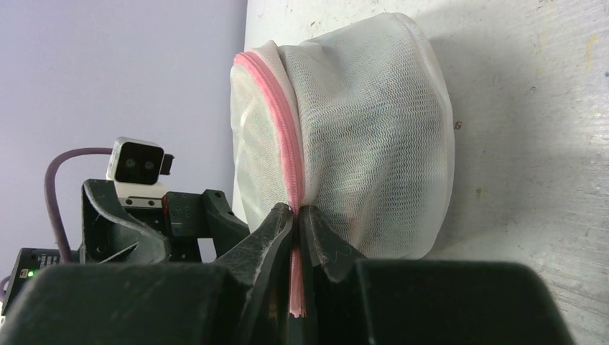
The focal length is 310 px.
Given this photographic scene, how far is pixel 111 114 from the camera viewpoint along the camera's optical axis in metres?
0.685

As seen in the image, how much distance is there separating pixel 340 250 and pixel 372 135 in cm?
6.4

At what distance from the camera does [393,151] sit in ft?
0.448

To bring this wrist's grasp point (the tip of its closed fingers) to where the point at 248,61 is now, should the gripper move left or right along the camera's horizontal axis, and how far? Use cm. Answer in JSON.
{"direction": "left", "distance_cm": 2.3}

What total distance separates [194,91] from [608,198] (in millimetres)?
766

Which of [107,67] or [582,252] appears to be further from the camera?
[107,67]

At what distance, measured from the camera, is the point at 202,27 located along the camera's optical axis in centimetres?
75.5

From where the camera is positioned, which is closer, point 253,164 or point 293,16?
point 253,164

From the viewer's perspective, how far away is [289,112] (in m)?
0.139

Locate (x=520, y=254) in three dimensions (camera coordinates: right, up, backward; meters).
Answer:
(0.106, -0.040, -0.150)

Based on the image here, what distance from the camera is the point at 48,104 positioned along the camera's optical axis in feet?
2.093

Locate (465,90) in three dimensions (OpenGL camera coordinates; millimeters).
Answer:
(98, 49, -185)

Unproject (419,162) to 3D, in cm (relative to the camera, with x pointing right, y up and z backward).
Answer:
(5.3, 0.4, -14.0)

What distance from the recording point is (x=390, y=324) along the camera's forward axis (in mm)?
30

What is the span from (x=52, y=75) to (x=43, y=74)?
0.016 m

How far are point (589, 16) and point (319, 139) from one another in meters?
0.126

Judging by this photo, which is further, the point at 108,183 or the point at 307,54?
the point at 108,183

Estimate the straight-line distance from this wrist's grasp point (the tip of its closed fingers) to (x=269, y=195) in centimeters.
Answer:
1.6

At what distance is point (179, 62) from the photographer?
2.418ft

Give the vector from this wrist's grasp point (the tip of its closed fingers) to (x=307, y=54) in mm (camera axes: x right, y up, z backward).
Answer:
(6, 77, -7)

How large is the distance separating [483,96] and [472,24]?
47 mm

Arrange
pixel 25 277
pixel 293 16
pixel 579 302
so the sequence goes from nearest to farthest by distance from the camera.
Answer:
pixel 579 302, pixel 25 277, pixel 293 16

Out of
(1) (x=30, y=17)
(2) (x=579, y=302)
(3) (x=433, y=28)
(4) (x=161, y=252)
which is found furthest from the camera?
(1) (x=30, y=17)

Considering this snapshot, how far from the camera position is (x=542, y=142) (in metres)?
0.145

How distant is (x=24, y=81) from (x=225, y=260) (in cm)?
79.1

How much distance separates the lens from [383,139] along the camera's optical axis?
13.6cm

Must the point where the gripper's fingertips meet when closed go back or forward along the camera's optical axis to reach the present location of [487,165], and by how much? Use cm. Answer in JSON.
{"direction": "forward", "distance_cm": 2.0}
